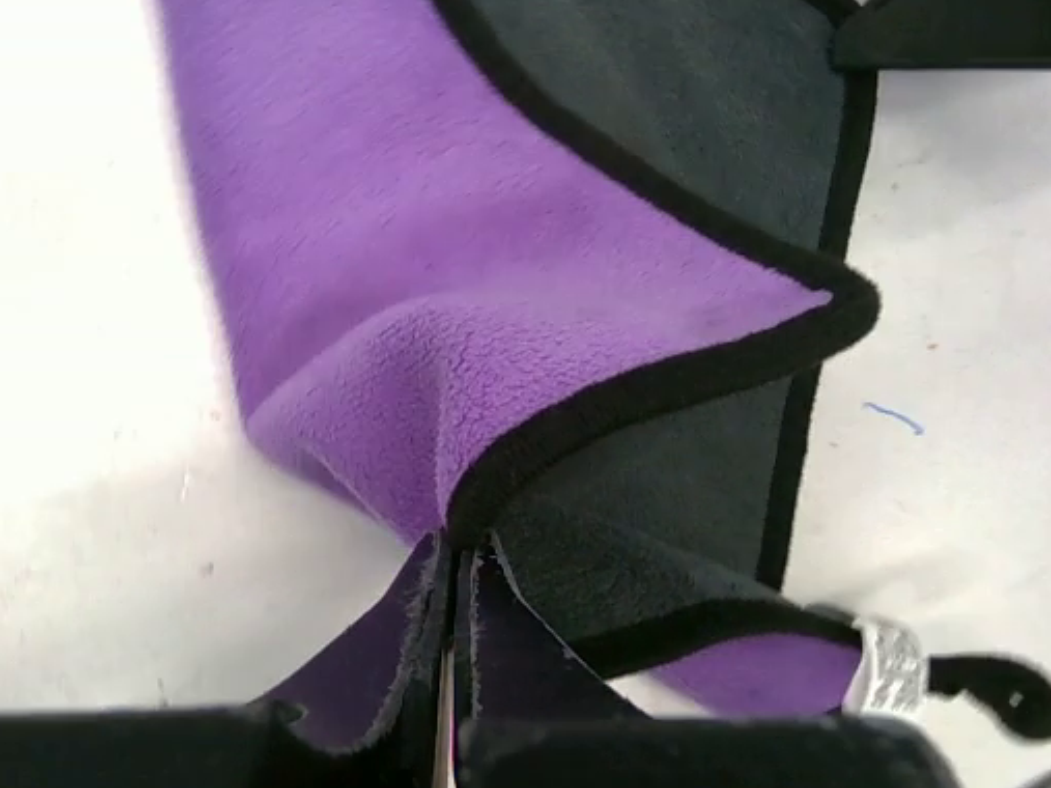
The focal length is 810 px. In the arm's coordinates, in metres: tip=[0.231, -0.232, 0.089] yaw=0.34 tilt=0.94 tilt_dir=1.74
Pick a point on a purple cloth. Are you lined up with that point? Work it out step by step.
Purple cloth: pixel (428, 270)
Where the gripper would land if lowered vertically: (412, 520)
Error right in the picture ≈ 0.001 m
Error up in the picture ≈ 0.066 m
Picture right, in the arm's axes = (cos(yaw), sin(yaw)) = (cos(0.34), sin(0.34)) = (0.943, 0.333)
Picture up, in the arm's axes = (-sin(yaw), cos(yaw)) = (-0.333, 0.943)
Move = error right × picture right + error up × picture up = 0.001 × (0.943, 0.333) + 0.066 × (-0.333, 0.943) = (-0.021, 0.063) m
Goal = tip + move = (0.231, -0.232) + (-0.021, 0.063) = (0.210, -0.169) m
Length of the move = √((-0.021)² + 0.063²) = 0.066 m
Lined up (within 0.02 m)? 0.066 ≥ 0.02, so no
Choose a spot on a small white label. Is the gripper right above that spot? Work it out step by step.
Small white label: pixel (890, 685)
Where the gripper would land if lowered vertically: (412, 520)
Error right in the picture ≈ 0.126 m
Error up in the picture ≈ -0.045 m
Picture right, in the arm's axes = (cos(yaw), sin(yaw)) = (cos(0.34), sin(0.34)) = (0.943, 0.333)
Picture up, in the arm's axes = (-sin(yaw), cos(yaw)) = (-0.333, 0.943)
Move = error right × picture right + error up × picture up = 0.126 × (0.943, 0.333) + (-0.045) × (-0.333, 0.943) = (0.134, 0.000) m
Goal = tip + move = (0.231, -0.232) + (0.134, 0.000) = (0.365, -0.232) m
Length of the move = √(0.134² + 0.000²) = 0.134 m
Lined up (within 0.02 m)? 0.134 ≥ 0.02, so no
